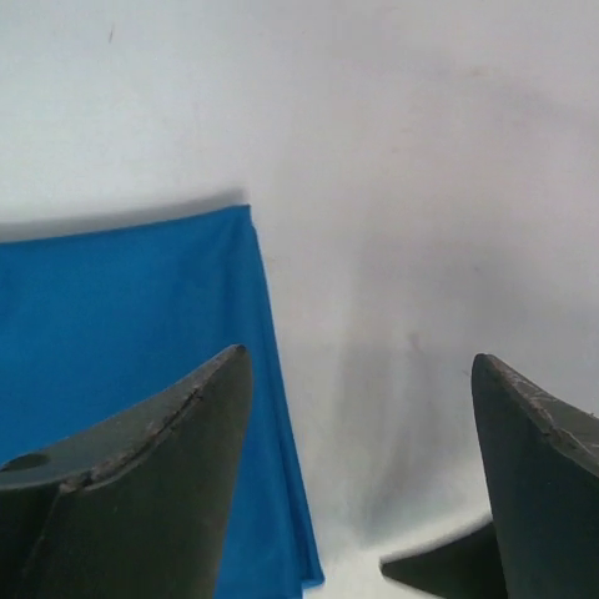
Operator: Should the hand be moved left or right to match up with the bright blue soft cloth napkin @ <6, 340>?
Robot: Left.
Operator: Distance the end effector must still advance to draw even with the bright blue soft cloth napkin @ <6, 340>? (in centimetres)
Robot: 6.9 cm.
